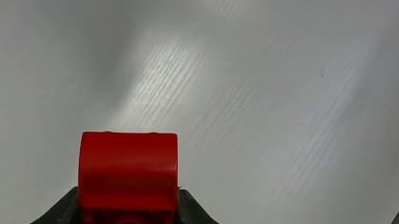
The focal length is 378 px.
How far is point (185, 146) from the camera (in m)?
0.324
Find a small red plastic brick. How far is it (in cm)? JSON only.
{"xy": [127, 209], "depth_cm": 12.0}
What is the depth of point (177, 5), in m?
0.328
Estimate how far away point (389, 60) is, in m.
0.338
